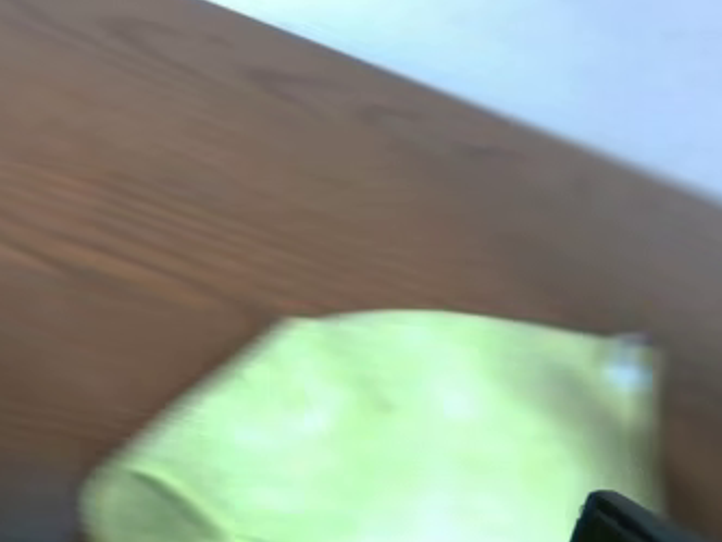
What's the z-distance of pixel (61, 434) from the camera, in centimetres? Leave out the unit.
24.7
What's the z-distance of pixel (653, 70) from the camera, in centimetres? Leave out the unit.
75.7
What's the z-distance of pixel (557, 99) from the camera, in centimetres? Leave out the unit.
75.4
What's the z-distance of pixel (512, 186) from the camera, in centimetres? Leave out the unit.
62.2
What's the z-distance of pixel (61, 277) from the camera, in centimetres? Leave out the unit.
29.7
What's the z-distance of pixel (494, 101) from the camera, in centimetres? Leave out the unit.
73.9
